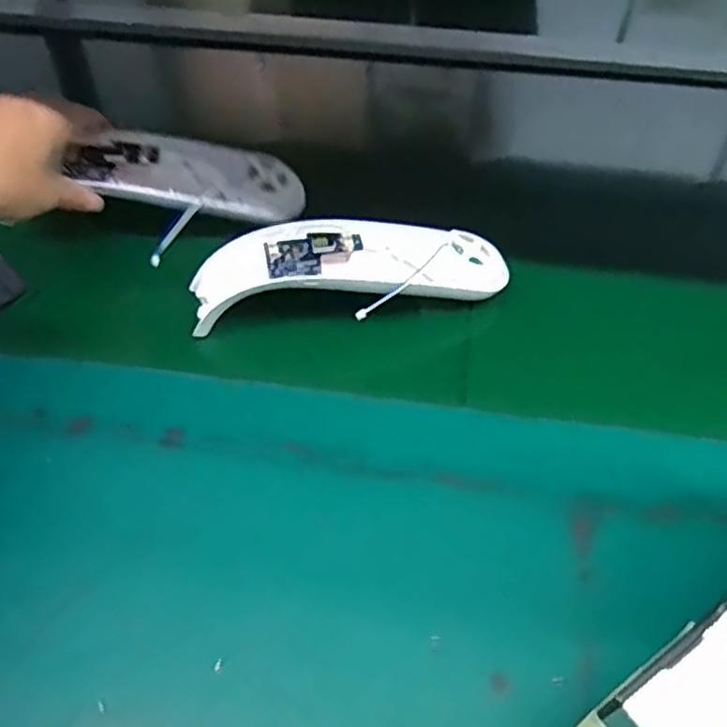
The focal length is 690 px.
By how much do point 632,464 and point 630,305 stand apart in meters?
0.138

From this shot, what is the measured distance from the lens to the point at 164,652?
0.305 m

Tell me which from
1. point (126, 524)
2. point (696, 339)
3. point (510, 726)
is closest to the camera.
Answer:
point (510, 726)

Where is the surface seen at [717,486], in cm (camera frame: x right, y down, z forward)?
(17.6, 6.1, 34.4)

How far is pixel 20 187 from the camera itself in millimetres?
376

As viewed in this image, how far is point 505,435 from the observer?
37.5cm

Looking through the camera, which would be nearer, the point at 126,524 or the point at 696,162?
the point at 126,524

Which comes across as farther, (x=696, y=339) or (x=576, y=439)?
(x=696, y=339)

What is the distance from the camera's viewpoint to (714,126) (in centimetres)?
155.9

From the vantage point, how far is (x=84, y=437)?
37.4 centimetres

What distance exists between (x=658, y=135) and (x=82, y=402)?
159.8 cm

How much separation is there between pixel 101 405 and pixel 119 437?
0.080ft

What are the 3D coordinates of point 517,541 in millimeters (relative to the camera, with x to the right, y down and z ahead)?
(76, 88, 340)

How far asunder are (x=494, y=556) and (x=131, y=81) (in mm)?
1647

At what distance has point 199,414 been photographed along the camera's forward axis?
0.384 m

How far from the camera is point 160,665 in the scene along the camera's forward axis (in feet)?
0.990

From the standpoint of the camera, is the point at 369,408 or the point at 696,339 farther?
the point at 696,339

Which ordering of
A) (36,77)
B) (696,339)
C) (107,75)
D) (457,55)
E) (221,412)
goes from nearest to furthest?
(221,412) < (696,339) < (457,55) < (36,77) < (107,75)

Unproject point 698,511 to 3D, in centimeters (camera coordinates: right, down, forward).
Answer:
(16.3, 7.2, 33.7)

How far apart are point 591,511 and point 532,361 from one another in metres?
0.132

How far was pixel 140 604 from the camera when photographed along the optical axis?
0.322 m

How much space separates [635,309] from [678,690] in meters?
0.259

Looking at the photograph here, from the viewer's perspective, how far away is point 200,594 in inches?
12.71
